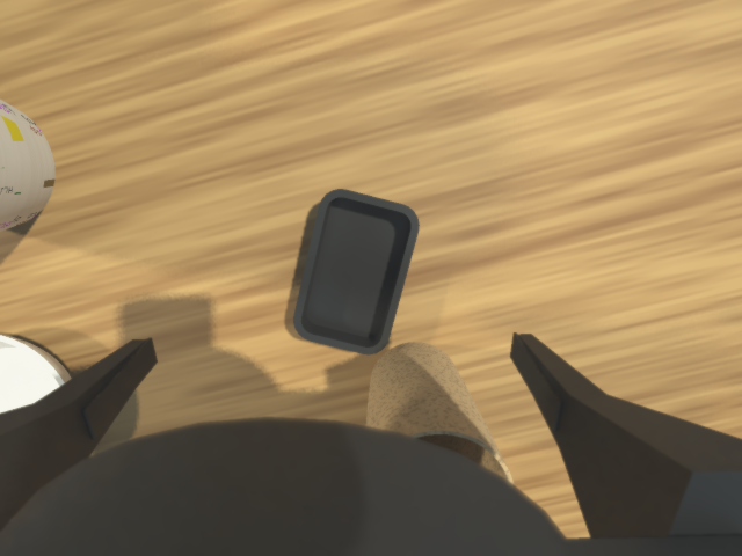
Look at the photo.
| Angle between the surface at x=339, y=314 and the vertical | 90° |
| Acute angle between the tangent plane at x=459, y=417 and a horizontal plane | 90° |
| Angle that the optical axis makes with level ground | 80° |
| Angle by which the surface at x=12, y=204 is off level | 78° |
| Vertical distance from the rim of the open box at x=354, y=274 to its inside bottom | 1.5 centimetres |
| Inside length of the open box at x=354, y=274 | 6.6 centimetres |
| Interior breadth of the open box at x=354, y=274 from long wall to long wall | 4.0 centimetres |
